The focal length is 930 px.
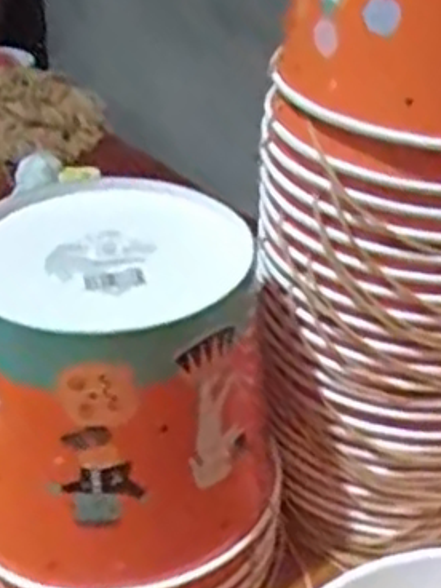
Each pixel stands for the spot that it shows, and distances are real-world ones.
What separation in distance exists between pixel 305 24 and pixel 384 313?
136mm

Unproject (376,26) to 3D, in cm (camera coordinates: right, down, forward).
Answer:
(6.3, -10.8, 36.9)

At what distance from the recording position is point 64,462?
393 mm

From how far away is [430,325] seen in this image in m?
0.429

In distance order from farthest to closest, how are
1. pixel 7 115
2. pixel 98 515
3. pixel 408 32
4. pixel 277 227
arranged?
1. pixel 7 115
2. pixel 277 227
3. pixel 98 515
4. pixel 408 32

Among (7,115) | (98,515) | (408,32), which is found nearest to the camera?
(408,32)

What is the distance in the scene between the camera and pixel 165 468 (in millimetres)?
399

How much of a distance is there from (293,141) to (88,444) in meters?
0.162

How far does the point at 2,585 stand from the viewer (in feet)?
1.455

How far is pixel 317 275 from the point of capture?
1.439 feet

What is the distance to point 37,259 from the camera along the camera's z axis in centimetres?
42.2

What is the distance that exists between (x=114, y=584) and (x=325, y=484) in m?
0.130

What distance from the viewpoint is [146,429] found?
1.273 ft

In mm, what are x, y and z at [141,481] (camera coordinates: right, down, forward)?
(-33, 79, 399)

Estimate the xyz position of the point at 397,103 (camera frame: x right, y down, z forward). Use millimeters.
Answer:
(73, -79, 378)

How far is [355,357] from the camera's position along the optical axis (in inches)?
17.68

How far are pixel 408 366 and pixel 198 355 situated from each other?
115mm

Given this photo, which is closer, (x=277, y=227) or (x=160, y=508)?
(x=160, y=508)

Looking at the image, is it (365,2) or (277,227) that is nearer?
(365,2)

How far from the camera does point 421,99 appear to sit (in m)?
0.374

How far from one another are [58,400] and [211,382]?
0.063 metres

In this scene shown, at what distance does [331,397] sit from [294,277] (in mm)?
67

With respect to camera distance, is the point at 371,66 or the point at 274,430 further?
the point at 274,430
